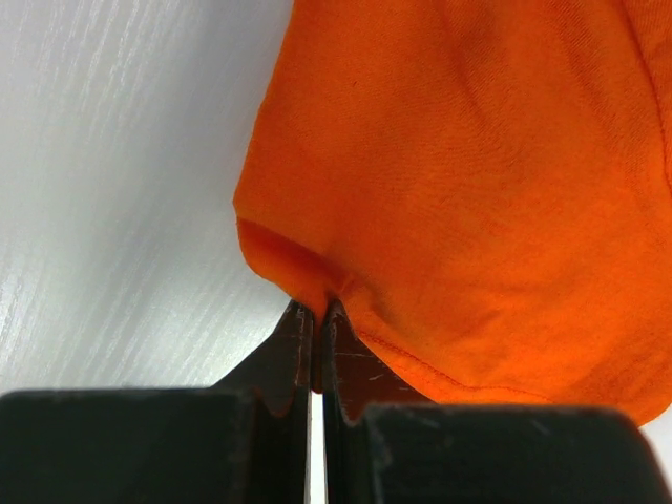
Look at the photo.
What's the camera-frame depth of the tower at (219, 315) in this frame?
I can't see the tower here.
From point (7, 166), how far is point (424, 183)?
11.5 cm
